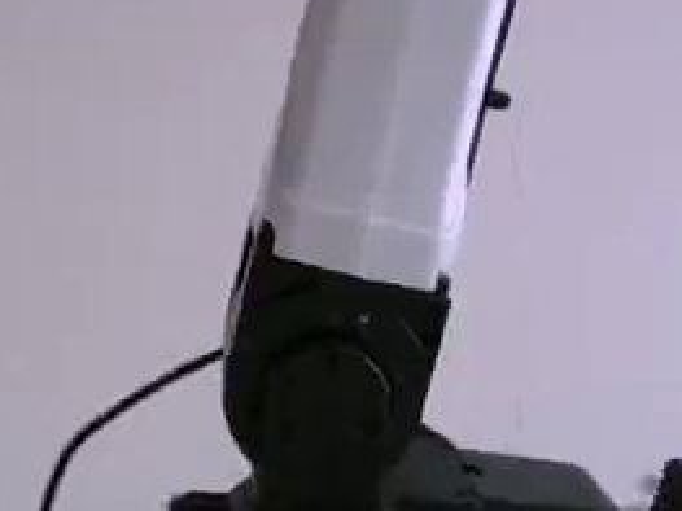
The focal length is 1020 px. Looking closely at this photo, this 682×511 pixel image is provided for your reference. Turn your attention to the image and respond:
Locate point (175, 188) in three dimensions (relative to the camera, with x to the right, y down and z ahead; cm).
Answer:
(-13.7, -5.5, 82.6)

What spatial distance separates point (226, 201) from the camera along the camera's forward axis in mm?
835

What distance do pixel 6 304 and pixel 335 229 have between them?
24.37 inches

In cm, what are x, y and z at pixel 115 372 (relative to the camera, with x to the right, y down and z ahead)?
(-19.5, 10.1, 87.0)

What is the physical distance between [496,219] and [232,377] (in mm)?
594

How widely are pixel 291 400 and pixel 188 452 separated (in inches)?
25.11

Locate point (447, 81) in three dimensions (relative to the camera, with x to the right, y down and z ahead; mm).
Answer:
(28, -48, 284)

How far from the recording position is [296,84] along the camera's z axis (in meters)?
0.290

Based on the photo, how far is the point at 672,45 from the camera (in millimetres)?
840

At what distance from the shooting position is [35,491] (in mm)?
898

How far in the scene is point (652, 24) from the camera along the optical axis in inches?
32.80

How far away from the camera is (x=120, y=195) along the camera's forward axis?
0.822m

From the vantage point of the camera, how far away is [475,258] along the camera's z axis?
0.869 meters

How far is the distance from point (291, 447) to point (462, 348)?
0.606 metres

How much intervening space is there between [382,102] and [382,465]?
10.2cm

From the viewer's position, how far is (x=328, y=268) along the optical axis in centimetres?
28.9

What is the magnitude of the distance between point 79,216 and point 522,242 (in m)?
0.365

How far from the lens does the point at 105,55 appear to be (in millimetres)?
785
